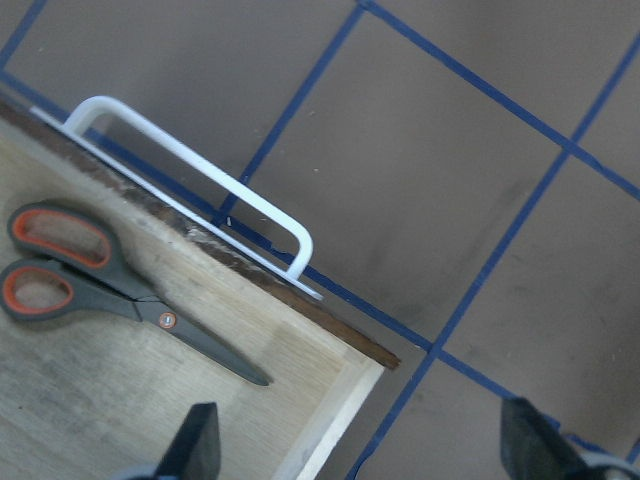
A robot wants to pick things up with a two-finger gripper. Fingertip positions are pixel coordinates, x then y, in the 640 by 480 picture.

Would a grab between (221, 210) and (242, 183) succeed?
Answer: No

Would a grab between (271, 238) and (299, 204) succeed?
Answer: Yes

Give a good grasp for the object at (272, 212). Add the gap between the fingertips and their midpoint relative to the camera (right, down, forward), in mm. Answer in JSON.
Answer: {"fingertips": [[267, 234], [290, 198]], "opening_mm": 40, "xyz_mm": [-39, -23, 428]}

